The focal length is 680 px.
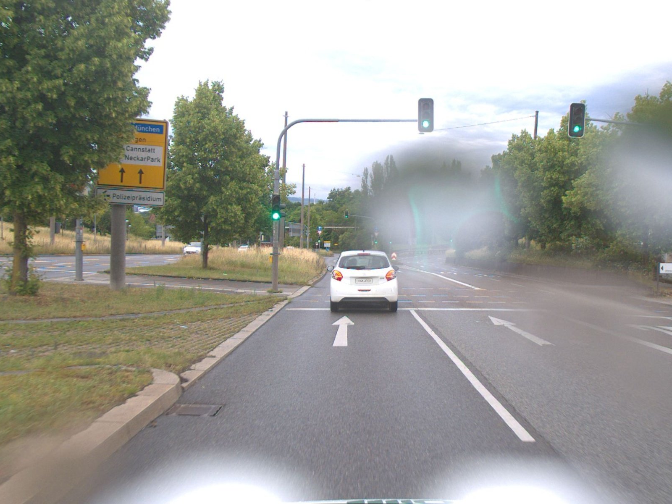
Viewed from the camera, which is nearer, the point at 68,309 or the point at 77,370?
the point at 77,370

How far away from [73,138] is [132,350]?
6.52 m

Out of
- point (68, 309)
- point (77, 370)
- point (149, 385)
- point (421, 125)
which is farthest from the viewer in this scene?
point (421, 125)

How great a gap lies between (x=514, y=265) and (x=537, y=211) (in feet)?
35.9

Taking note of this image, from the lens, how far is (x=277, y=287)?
22761mm

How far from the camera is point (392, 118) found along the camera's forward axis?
72.9 feet

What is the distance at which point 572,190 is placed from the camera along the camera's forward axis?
3298cm

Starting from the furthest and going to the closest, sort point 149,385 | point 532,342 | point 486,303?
1. point 486,303
2. point 532,342
3. point 149,385

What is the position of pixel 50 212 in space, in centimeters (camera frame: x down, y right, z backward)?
(-75, -569, -1378)

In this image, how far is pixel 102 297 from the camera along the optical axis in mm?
15802

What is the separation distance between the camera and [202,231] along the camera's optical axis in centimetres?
3301

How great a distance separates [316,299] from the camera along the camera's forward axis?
786 inches

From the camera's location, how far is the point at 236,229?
33.1m

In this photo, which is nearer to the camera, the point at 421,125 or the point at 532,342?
the point at 532,342

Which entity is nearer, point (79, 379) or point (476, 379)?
point (79, 379)

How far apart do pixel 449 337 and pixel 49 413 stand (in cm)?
715

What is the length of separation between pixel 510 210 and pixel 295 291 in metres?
30.5

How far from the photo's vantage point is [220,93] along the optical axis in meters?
32.6

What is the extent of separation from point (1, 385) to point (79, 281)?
16208 millimetres

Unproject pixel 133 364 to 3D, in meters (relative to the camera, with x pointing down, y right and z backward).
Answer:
(1.25, -2.35, -7.99)

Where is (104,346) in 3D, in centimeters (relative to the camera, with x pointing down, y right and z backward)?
(121, -312, -934)

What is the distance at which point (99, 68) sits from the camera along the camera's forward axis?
534 inches

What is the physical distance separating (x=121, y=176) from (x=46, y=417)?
45.1 ft
